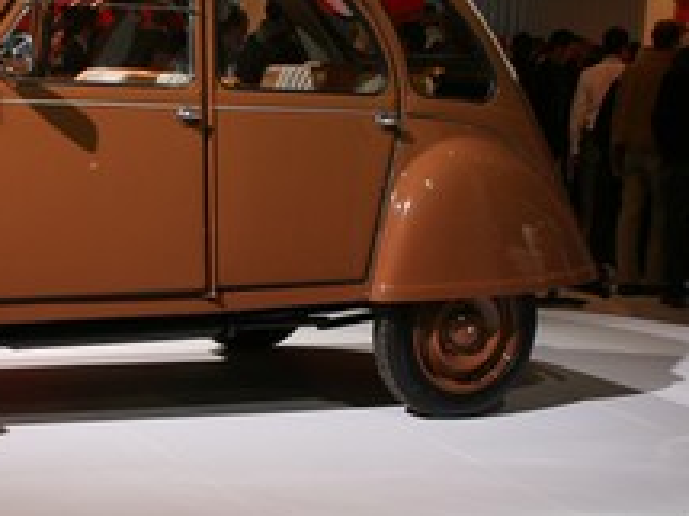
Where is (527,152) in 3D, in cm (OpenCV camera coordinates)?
(65, -38, 650)

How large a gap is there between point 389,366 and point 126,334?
983mm

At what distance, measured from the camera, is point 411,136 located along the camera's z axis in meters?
6.11

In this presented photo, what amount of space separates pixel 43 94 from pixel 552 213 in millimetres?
1988

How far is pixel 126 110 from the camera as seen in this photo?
549 centimetres

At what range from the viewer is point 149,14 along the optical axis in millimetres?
5696

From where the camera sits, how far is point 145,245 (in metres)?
5.57

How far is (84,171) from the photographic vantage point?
5430 mm

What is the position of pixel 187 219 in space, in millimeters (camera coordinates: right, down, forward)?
(-500, -123, 5632)

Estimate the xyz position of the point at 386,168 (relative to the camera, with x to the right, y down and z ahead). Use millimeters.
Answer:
(138, -303, 6050)

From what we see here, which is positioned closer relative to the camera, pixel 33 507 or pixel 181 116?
pixel 33 507

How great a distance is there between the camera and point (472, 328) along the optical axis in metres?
6.27

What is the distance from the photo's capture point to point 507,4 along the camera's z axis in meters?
21.5

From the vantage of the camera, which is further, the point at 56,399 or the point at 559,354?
the point at 559,354

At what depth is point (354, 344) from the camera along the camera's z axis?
746 centimetres

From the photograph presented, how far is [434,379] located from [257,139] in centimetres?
109

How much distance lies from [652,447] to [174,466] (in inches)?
66.6

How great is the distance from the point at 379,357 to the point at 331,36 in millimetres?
1119

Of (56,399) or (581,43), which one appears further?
(581,43)

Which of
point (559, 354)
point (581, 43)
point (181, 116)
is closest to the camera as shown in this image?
point (181, 116)

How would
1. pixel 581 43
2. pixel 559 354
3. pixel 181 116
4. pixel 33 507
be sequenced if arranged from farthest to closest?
pixel 581 43 > pixel 559 354 > pixel 181 116 > pixel 33 507

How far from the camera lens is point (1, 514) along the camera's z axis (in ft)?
15.1

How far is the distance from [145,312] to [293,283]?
54cm
